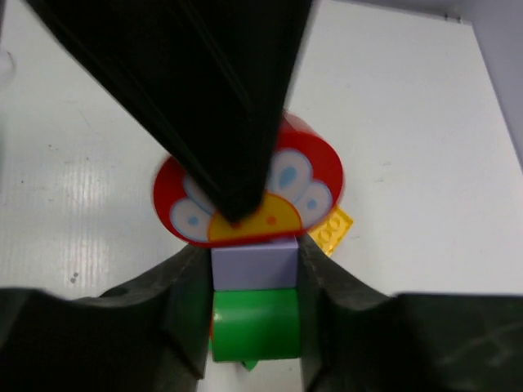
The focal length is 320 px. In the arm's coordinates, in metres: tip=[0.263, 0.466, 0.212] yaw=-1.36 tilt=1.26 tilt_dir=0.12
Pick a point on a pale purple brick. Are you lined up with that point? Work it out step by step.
Pale purple brick: pixel (254, 265)
Where the gripper would land if lowered straight down: (256, 234)
Error right in the image ≈ -0.007 m
Error up in the image ≈ -0.018 m
Image right, in the arm's axes = (cos(yaw), sin(yaw)) = (cos(-1.36), sin(-1.36)) = (0.209, -0.978)
Image up, in the arm's axes = (-sin(yaw), cos(yaw)) = (0.978, 0.209)
Move = error right × image right + error up × image up = -0.007 × (0.209, -0.978) + (-0.018) × (0.978, 0.209) = (-0.019, 0.003) m
Goal = tip + move = (0.263, 0.466) + (-0.019, 0.003) = (0.244, 0.469) m
Distance to move = √((-0.019)² + 0.003²) = 0.019 m
Lined up (within 0.02 m)? 0.019 < 0.02, so yes
